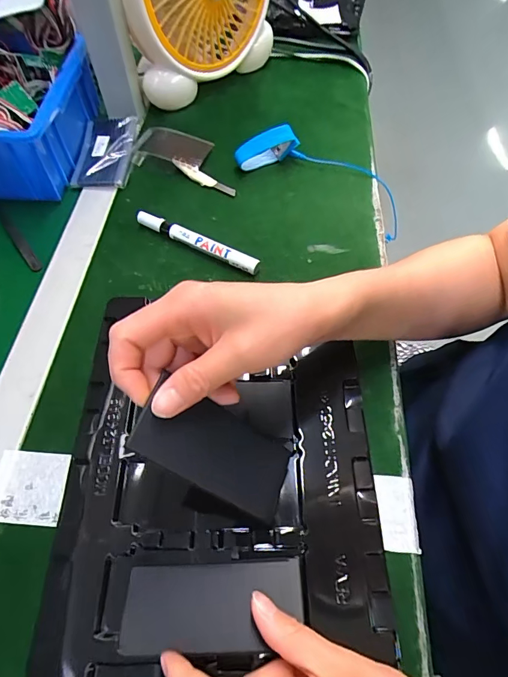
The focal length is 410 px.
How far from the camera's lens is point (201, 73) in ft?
1.718

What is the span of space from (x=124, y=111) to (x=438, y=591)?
2.135 ft

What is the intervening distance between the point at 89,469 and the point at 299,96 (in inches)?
21.19

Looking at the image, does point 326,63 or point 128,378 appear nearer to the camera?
point 128,378

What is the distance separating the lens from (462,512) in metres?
0.295

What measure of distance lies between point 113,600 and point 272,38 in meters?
0.700

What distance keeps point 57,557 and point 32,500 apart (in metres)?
0.047

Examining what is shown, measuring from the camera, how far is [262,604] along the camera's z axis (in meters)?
0.236

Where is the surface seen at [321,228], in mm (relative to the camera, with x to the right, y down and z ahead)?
(73, -119, 439)

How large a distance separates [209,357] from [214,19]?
0.525 m

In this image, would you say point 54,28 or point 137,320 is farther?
point 54,28

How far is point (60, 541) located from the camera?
28.0 cm

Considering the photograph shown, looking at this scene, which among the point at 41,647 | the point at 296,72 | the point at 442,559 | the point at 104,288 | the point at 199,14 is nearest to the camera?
the point at 41,647

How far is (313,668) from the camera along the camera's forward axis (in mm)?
209

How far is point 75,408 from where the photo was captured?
0.329m

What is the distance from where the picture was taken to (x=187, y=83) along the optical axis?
52.5 cm

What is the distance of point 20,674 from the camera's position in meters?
0.248

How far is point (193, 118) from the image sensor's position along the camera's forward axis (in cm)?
52.1

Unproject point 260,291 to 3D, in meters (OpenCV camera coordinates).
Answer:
(0.004, -0.028, 0.242)

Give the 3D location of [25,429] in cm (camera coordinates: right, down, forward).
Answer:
(-18.1, 7.2, 32.3)

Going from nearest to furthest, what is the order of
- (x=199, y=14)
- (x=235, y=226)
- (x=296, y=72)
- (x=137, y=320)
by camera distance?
1. (x=137, y=320)
2. (x=235, y=226)
3. (x=199, y=14)
4. (x=296, y=72)

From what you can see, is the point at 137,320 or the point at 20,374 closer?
the point at 137,320

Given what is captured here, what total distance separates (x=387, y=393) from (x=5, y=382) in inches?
12.59
